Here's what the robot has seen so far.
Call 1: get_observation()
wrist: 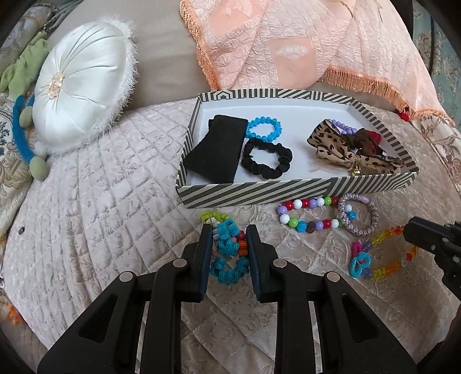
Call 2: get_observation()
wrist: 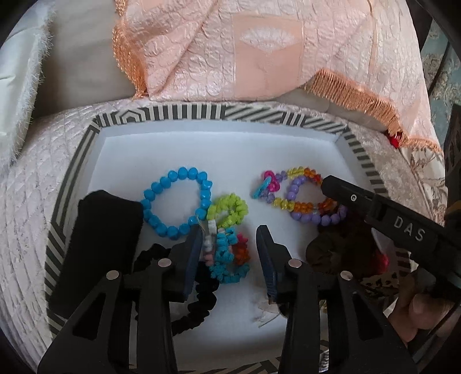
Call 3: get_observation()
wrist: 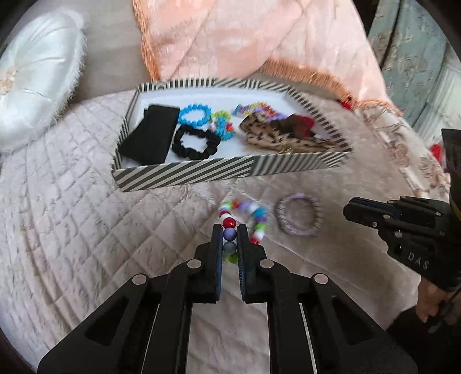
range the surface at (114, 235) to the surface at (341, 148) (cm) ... 33.6
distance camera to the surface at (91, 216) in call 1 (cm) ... 18.3
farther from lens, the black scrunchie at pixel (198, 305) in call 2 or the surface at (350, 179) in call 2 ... surface at (350, 179) in call 2
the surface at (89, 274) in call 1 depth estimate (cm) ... 13.0
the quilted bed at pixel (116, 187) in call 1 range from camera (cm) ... 21.5
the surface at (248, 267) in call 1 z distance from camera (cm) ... 9.9
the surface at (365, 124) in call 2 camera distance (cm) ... 30.5
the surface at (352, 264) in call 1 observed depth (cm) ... 12.1
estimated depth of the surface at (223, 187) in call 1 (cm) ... 15.2
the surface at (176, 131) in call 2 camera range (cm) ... 18.4
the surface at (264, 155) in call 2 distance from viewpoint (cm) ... 18.6
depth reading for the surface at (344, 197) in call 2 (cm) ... 11.9
